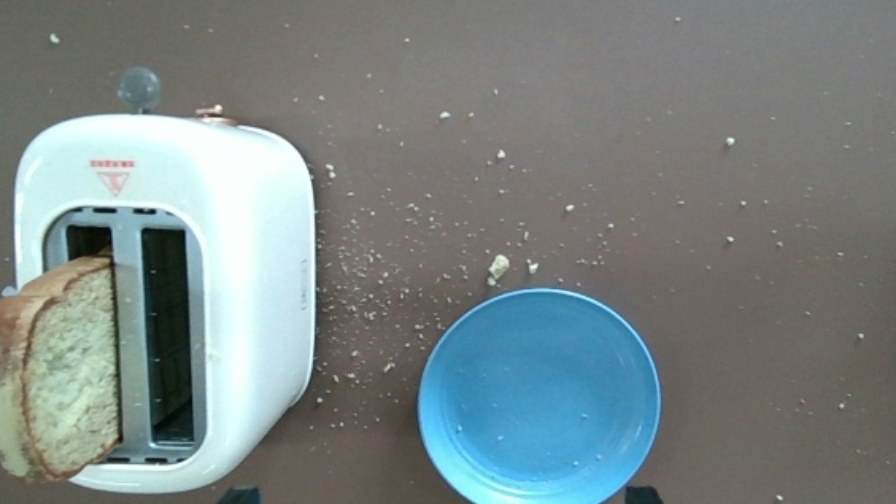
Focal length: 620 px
Toward the toaster, does the blue plate @ (539, 396) need to move up or down in the image?
=> Up
Would the toast slice remain out of reach after the fingertips travel 60 cm straight toward it?
=> No
Along the image's horizontal axis, which side of the toaster do the jaws fall on?
=> Right
Which way must the blue plate @ (539, 396) move to reach the toaster, left or right?
=> Left
to bring the toast slice to the blue plate @ (539, 396), closer to camera or farther from camera?
=> Farther
Would the fingertips move past the toaster with the gripper advancing 10 cm?
=> No
